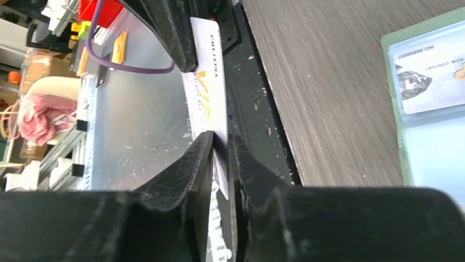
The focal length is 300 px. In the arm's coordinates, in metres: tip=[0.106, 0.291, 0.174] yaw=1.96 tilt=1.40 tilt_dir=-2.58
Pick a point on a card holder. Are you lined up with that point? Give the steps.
Card holder: at (458, 121)
Spot straight below the gripper: (218, 137)
Error right in the picture ~ 0.082 m
Error up in the picture ~ 0.029 m
Picture right, in the arm's axes = (cos(yaw), sin(yaw)) = (cos(1.96), sin(1.96)) = (-0.379, 0.925)
Picture up, in the arm's axes = (-sin(yaw), cos(yaw)) = (-0.925, -0.379)
Move = error right * picture right + error up * picture up = 0.082 * (-0.379, 0.925) + 0.029 * (-0.925, -0.379) = (-0.058, 0.065) m
New position = tip + move = (0.106, 0.291) + (-0.058, 0.065) = (0.048, 0.356) m
Distance to move = sqrt((-0.058)**2 + 0.065**2) = 0.087 m
Lined up (within 0.02 m)? 0.087 >= 0.02, so no
